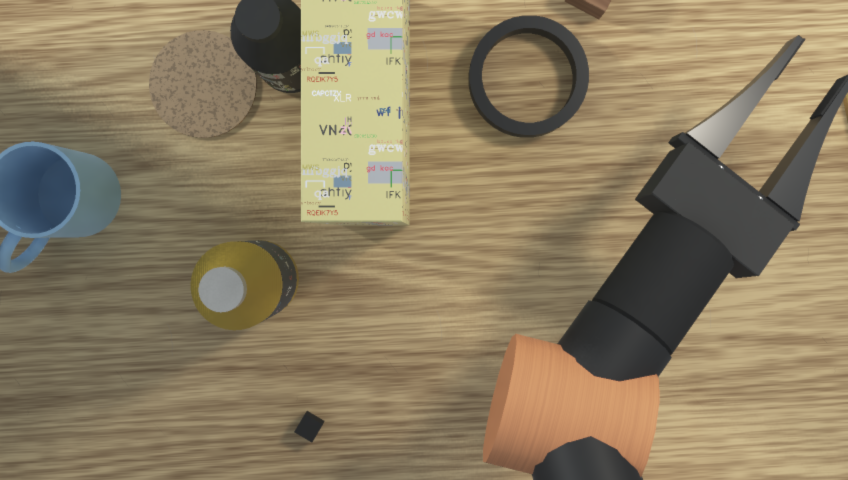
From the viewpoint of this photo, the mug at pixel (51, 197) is 876 millimetres away.
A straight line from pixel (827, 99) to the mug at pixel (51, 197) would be 605 millimetres long.
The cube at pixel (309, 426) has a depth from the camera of 864 millimetres.
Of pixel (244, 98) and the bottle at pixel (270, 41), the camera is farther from pixel (244, 98).
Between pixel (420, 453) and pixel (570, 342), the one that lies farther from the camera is pixel (420, 453).
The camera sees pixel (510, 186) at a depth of 880 millimetres.
